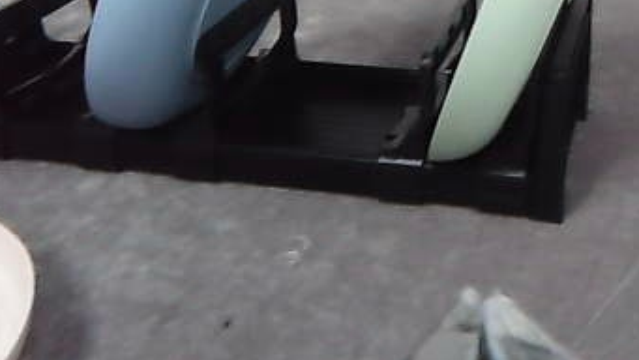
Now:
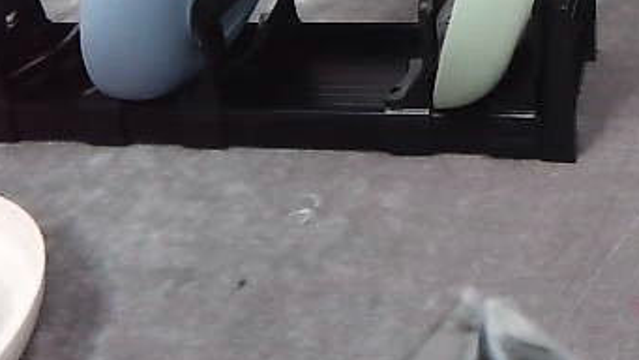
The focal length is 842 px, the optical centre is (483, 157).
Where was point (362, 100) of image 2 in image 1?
[357, 145]
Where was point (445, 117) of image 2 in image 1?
[437, 169]
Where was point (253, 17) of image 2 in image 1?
[253, 52]
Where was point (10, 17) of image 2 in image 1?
[11, 35]
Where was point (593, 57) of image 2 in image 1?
[583, 117]
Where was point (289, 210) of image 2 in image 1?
[277, 251]
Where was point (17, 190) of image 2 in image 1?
[5, 210]
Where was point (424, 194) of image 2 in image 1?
[412, 244]
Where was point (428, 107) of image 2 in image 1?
[422, 159]
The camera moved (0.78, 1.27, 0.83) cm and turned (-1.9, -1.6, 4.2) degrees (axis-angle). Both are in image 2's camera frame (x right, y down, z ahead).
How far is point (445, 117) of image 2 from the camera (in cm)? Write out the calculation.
Match in image 1: (437, 169)
Lens distortion: small
Corrected for the turn = (437, 169) rotated by (1.9, 1.6, -4.2) degrees = (461, 144)
Parallax in y = 144 − 117 = 27 px
Pixels from centre = 144 − 157 = -13 px
Depth = (focal length × move down − pixels from centre × move ahead) / parallax = (842 × 1.27 − (-13) × 0.83) / 27 = (1069.34 − (-10.79)) / 27 = 1080.13 / 27 = 40.0 cm
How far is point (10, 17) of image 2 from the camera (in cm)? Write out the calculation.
Match in image 1: (11, 35)
Lens distortion: small
Corrected for the turn = (11, 35) rotated by (1.9, 1.6, -4.2) degrees = (31, 42)
Parallax in y = 42 − 17 = 25 px
Pixels from centre = 42 − 157 = -115 px
Depth = (focal length × move down − pixels from centre × move ahead) / parallax = (842 × 1.27 − (-115) × 0.83) / 25 = (1069.34 − (-95.45)) / 25 = 1164.79 / 25 = 46.6 cm
